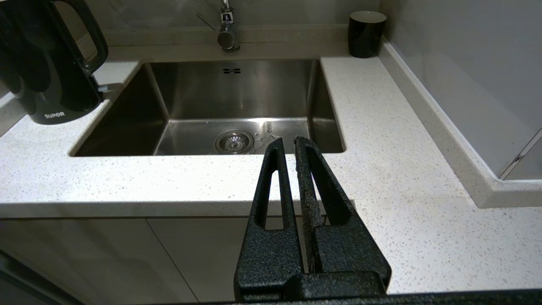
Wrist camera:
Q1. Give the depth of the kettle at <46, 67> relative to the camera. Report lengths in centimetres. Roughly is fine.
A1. 48

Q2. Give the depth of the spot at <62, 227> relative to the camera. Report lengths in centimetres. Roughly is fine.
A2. 48

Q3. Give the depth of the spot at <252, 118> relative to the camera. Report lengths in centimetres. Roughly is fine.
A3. 88

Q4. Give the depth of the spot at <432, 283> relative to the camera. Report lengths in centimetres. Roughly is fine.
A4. 31

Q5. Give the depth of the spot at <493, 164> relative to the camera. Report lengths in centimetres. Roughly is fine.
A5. 37

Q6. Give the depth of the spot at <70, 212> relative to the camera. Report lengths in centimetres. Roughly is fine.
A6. 43

